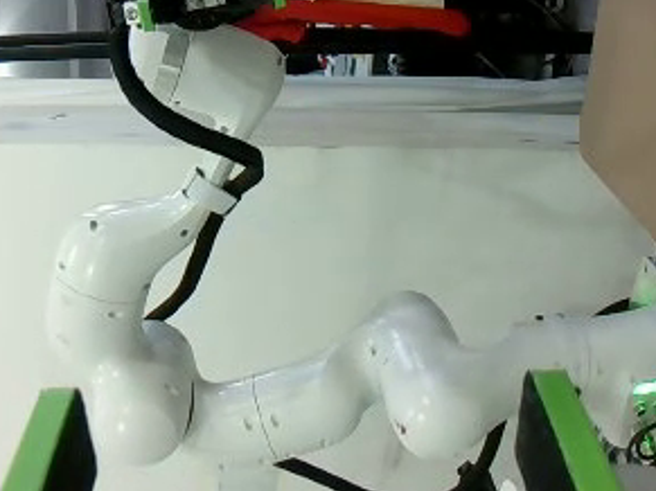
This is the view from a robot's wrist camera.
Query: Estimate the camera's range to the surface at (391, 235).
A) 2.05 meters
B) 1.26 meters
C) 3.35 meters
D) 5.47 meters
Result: A)
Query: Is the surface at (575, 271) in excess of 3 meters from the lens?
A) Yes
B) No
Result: B)
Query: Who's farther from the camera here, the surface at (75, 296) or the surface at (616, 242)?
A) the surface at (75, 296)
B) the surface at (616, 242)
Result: B)
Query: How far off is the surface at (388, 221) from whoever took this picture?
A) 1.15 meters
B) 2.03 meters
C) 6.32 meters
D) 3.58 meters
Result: B)
